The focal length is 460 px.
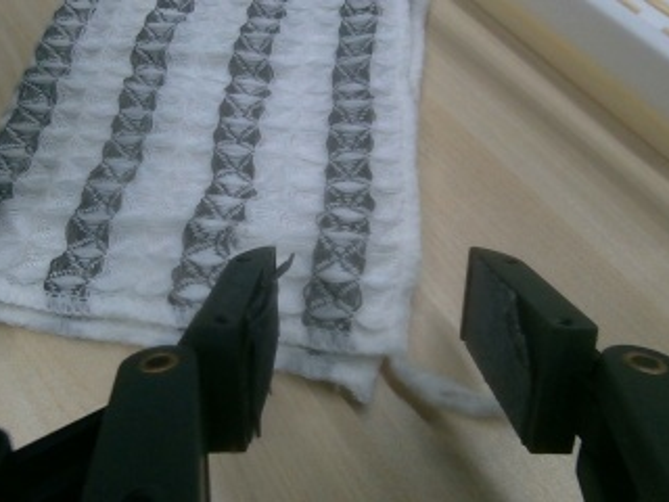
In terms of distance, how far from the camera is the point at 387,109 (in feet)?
0.470

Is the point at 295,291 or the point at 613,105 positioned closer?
the point at 295,291

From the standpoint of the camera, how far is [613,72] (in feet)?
0.468

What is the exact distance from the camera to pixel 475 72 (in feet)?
0.524

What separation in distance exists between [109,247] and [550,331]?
111 mm

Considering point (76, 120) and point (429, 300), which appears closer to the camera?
point (429, 300)

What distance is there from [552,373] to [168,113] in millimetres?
131

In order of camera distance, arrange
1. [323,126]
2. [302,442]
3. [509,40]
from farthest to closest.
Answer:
[509,40] → [323,126] → [302,442]

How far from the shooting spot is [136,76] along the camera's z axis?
15.3 centimetres

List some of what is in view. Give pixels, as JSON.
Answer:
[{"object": "loose thread", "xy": [442, 396]}]

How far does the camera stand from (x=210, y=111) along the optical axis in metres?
0.145

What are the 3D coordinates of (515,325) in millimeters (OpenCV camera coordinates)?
(30, 12, 77)

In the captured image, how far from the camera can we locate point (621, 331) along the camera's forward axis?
0.119m

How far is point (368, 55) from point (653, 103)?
89 millimetres

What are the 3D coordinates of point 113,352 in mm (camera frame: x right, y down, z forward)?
(-59, 27, 121)

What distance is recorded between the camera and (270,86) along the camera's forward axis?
0.149 metres

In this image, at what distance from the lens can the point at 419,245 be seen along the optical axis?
12.6 cm

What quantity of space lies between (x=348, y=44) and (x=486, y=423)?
0.412ft
